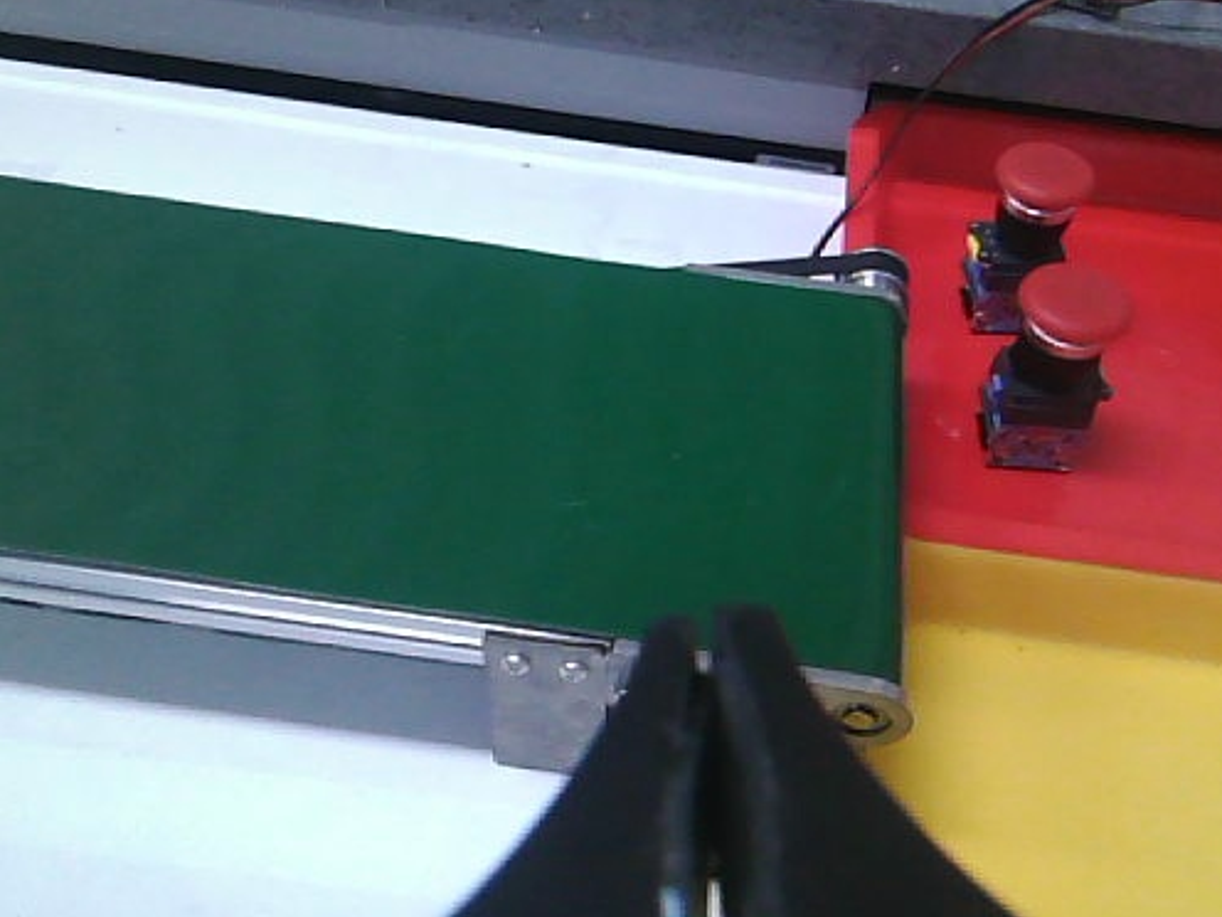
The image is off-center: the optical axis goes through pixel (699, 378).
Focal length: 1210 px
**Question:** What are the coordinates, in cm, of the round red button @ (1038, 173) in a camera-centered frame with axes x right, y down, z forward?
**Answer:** (13.0, -7.8, 46.6)

